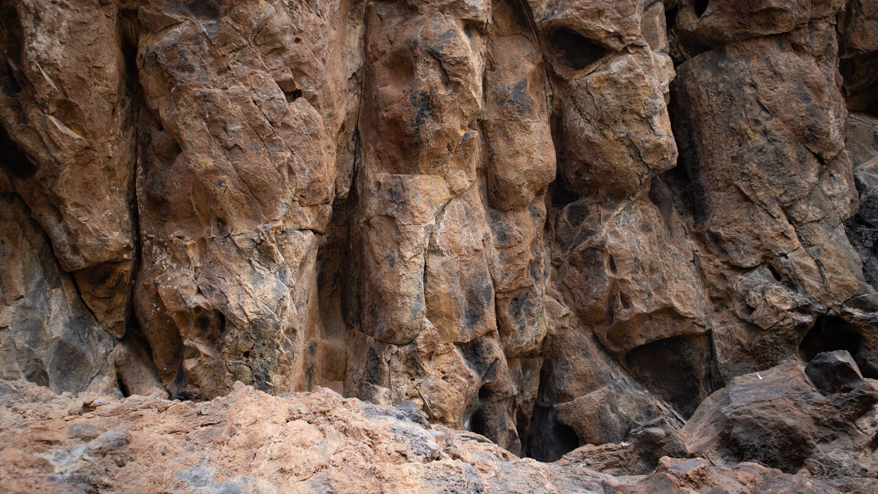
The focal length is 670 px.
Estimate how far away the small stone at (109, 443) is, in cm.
261.5
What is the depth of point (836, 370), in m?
4.082
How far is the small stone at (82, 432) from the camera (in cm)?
266.0
